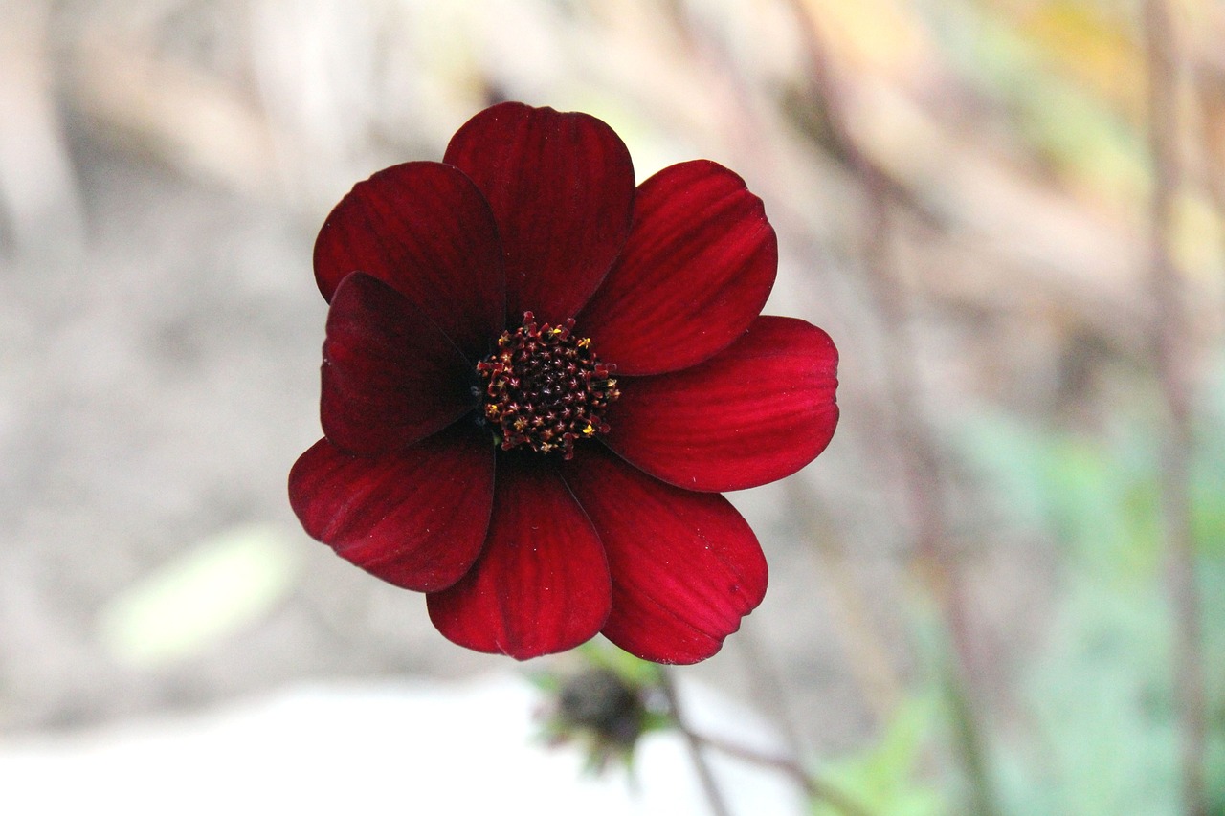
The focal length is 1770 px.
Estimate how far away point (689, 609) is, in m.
0.125
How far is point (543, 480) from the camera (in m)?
0.136
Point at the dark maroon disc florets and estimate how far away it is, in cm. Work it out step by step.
Pixel: (545, 388)
Edge pixels: (498, 347), (603, 432)
Size in the image = sqrt((603 - 498)^2 + (432 - 347)^2) = 135 px
Real size: about 1.1 cm
Distance = focal length * real size / size in the image = 1770 * 1.1 / 135 = 14.4 cm
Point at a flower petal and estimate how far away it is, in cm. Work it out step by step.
Pixel: (733, 410)
Edge pixels: (617, 452), (835, 374)
Size in the image = sqrt((835 - 617)^2 + (452 - 374)^2) = 232 px
Real size: about 1.7 cm
Distance = focal length * real size / size in the image = 1770 * 1.7 / 232 = 13.0 cm
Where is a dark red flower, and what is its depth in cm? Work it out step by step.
Pixel: (559, 387)
Edge pixels: (466, 127), (661, 662)
Size in the image = sqrt((661 - 466)^2 + (662 - 127)^2) = 569 px
Real size: about 4.2 cm
Distance = focal length * real size / size in the image = 1770 * 4.2 / 569 = 13.1 cm
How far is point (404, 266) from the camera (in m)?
0.125
